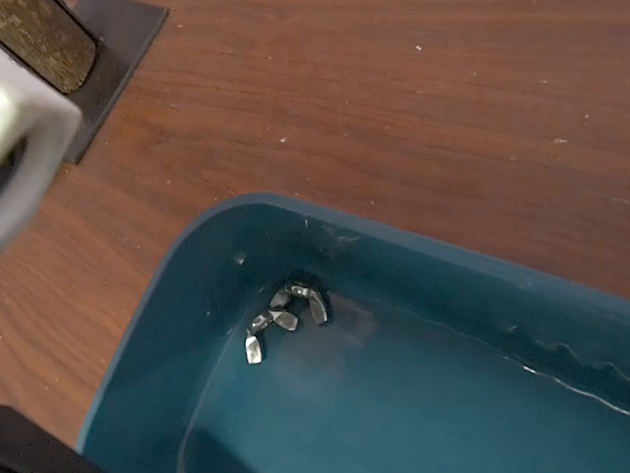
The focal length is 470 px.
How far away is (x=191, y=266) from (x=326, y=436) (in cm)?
10.0

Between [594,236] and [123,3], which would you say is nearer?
[594,236]

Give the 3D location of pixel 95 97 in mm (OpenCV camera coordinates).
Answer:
(-197, -115, 411)

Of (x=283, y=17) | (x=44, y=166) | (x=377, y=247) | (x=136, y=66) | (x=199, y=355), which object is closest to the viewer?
(x=44, y=166)

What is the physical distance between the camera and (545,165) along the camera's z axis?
24.1cm

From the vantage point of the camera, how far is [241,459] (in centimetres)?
23.1

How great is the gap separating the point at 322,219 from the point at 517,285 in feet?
0.235

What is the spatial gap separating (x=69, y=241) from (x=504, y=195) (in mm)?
307

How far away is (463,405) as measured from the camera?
206 millimetres

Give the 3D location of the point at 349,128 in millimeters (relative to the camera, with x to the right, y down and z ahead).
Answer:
(19, -59, 295)

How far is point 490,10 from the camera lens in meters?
0.289

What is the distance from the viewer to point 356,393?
224 millimetres

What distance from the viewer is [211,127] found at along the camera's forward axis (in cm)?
34.3

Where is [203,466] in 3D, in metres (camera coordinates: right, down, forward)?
(-0.059, 0.113, 0.236)

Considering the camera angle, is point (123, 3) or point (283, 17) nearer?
point (283, 17)

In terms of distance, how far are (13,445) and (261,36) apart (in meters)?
0.325

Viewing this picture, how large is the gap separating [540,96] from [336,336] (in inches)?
5.95

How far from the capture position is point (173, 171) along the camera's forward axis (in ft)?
1.119

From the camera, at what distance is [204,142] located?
34.0cm

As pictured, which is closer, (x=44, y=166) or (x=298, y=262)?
(x=44, y=166)

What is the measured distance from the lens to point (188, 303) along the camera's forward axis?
0.766 feet

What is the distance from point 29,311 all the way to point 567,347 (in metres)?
0.353

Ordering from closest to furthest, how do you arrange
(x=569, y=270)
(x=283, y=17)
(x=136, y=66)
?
(x=569, y=270)
(x=283, y=17)
(x=136, y=66)
